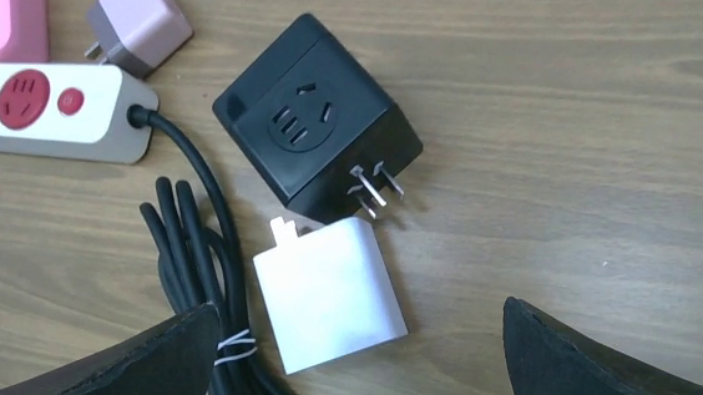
Compared with the small pink-grey adapter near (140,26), is the white charger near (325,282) on the right or the left in the picture?
Answer: right
which direction does the white power strip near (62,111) need to be dragged to reach the white charger, right or left?
Answer: right
Is the white power strip down or up from the small pink-grey adapter, going by the image?
Answer: down
Assess: does a 28 centimeters forward motion of the gripper take the fingertips past the small pink-grey adapter? (Y/N)
Answer: Y
